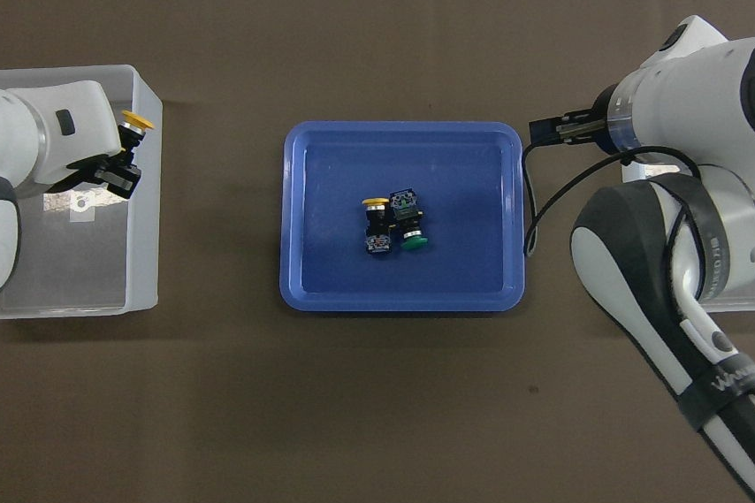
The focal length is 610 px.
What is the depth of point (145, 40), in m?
0.92
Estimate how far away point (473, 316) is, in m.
0.86
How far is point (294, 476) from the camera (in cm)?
82.5
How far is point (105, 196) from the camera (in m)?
0.87
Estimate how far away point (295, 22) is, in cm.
92.4
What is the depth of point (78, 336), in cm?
85.0
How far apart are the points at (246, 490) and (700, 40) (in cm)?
77.5
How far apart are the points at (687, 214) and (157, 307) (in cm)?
71.6
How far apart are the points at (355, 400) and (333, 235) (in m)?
0.23
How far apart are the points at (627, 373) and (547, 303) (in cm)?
14.8
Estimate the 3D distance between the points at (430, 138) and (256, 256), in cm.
30.4
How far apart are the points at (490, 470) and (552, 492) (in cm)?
9.0
